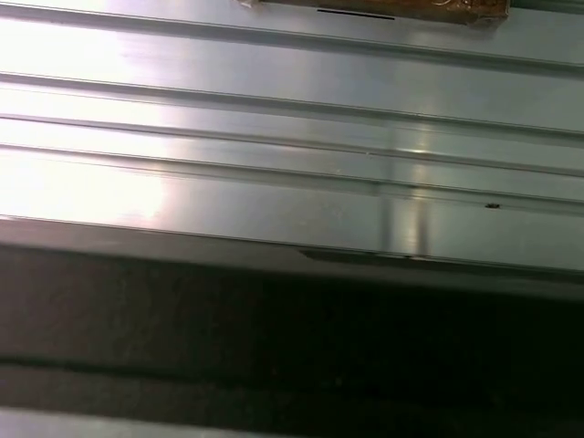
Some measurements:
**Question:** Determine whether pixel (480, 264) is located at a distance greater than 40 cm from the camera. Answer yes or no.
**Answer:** no

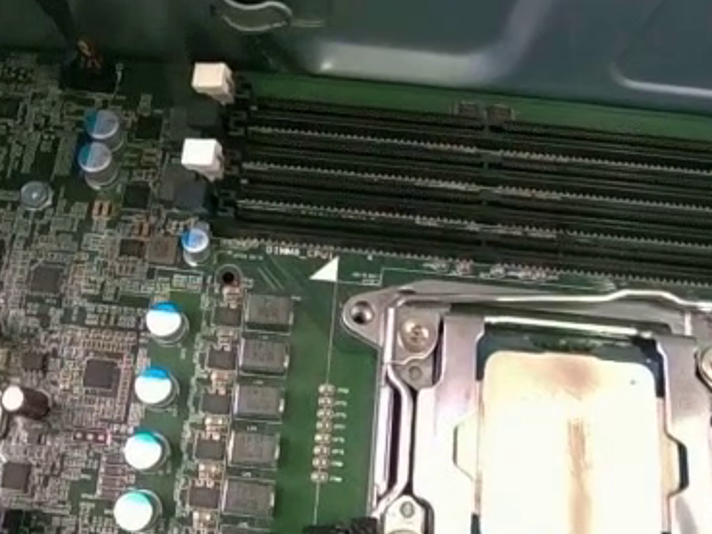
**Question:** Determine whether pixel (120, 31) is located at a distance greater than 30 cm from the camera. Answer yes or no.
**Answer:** no

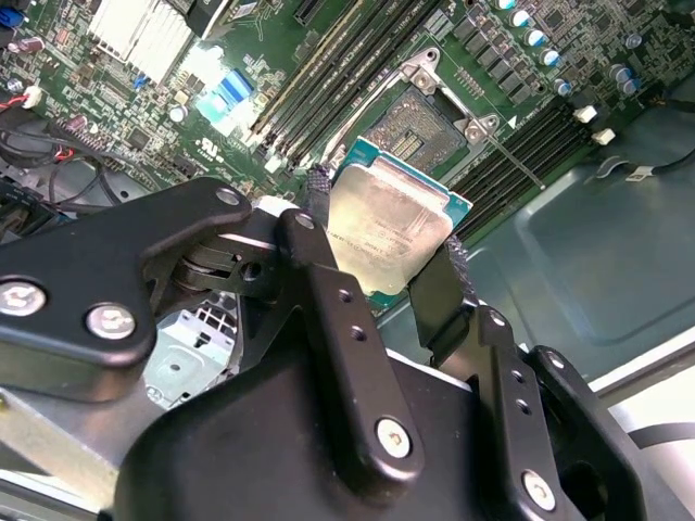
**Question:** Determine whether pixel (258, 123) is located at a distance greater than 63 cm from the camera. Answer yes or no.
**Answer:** no

